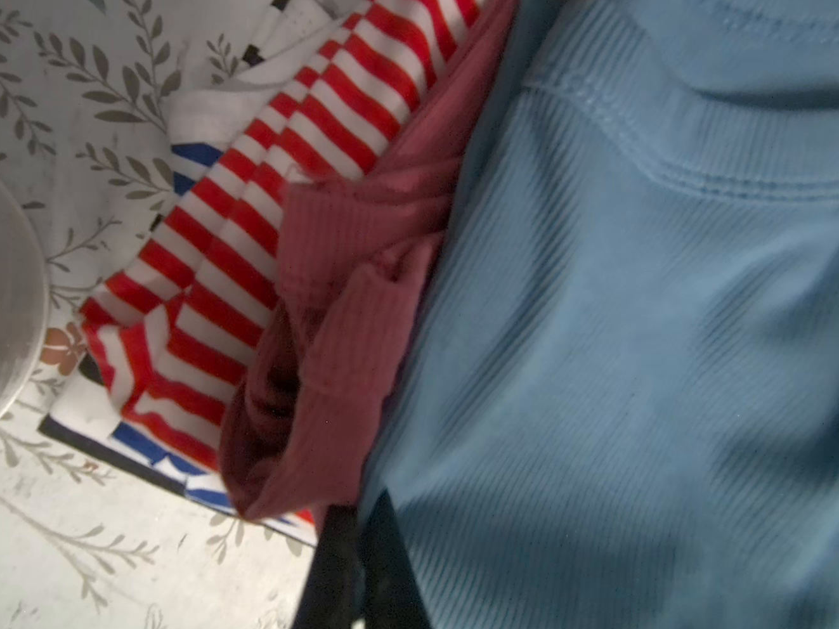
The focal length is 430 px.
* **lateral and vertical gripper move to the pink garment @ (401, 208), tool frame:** right by 1 centimeter and up by 6 centimeters
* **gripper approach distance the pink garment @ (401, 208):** 2 centimeters
